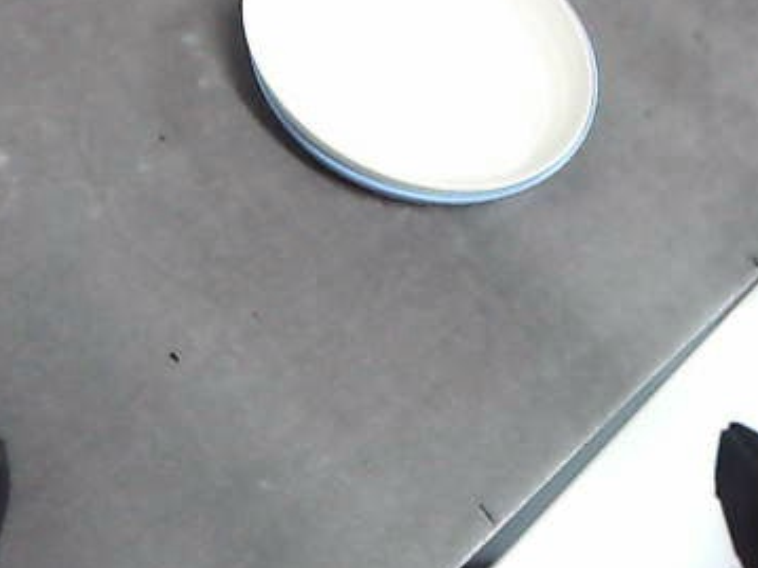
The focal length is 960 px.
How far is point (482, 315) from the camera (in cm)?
48.3
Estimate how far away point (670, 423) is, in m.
0.471
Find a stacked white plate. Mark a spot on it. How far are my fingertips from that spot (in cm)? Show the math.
Where the fingertips would meet: at (374, 454), depth ≈ 12.3 cm
Stacked white plate: at (414, 43), depth ≈ 55.5 cm
Ahead = object depth − fingertip depth = 55.5 − 12.3 = 43.2 cm
Right of the fingertips ≈ 2.7 cm
Down from the fingertips ≈ -13.5 cm
Distance = √(ahead² + right² + down²) = √(43.2² + 2.7² + (-13.5)²) = 45.3 cm
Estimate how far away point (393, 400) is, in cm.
45.1
